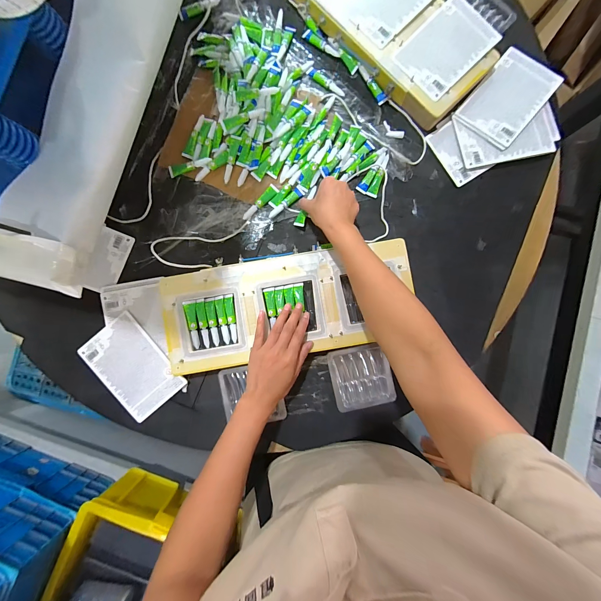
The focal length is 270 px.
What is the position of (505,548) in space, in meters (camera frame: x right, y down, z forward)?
(0.127, 0.153, 0.165)

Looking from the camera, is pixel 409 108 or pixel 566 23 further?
pixel 566 23

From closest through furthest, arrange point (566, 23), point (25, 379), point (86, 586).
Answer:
point (86, 586)
point (25, 379)
point (566, 23)

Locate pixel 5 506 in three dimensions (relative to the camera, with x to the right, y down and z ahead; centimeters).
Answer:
(-56.1, 39.1, 50.9)

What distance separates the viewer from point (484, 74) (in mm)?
475

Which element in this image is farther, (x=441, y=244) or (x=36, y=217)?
(x=441, y=244)

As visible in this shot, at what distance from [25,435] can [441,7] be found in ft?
4.285

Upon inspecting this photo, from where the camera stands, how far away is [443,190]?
0.503m

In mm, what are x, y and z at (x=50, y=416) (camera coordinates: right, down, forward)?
(-717, 333, 768)

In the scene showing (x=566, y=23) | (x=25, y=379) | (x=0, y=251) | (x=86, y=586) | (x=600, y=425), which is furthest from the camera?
(x=566, y=23)

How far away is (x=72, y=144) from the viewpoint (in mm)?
335

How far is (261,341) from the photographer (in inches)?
16.65

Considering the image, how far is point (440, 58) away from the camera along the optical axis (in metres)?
0.473

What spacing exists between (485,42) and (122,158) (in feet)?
2.080

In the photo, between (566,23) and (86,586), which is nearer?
(86,586)

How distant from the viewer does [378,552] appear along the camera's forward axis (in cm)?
21.5

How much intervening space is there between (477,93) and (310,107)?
31.4 cm

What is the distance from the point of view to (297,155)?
1.591 feet

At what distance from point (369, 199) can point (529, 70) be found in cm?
37.7

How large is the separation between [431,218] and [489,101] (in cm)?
23.8

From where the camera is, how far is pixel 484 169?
1.633ft

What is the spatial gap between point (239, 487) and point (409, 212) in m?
0.522

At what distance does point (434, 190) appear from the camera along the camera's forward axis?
19.77 inches
